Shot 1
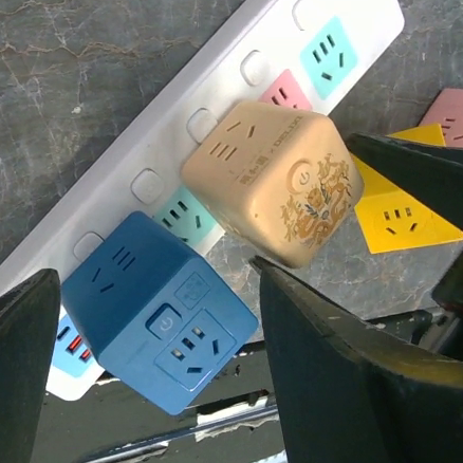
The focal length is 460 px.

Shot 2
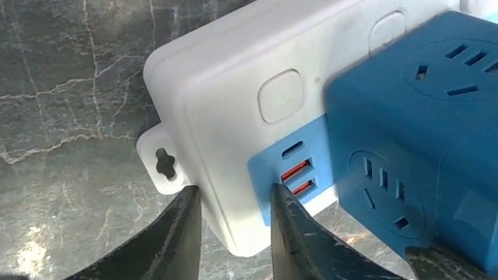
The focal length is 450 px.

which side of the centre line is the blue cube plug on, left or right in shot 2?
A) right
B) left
A

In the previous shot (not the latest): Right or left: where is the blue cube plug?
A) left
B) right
A

